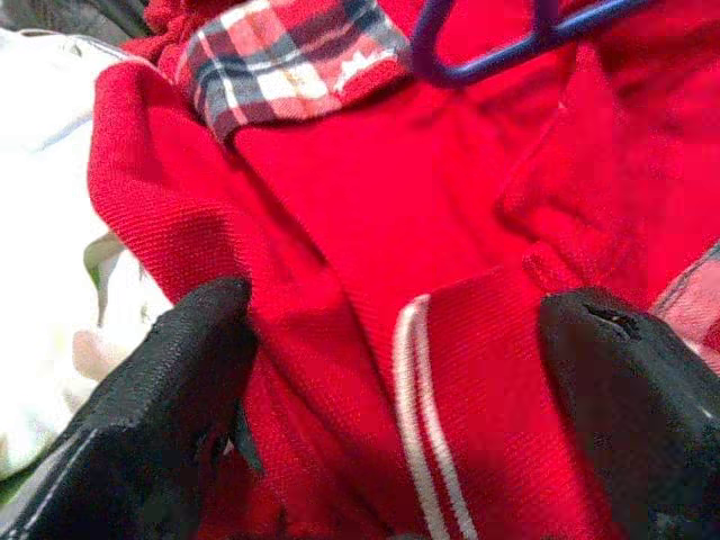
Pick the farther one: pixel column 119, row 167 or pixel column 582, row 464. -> Pixel column 119, row 167
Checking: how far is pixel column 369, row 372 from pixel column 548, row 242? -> Around 0.051 meters
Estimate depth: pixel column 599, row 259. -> Around 0.100 meters
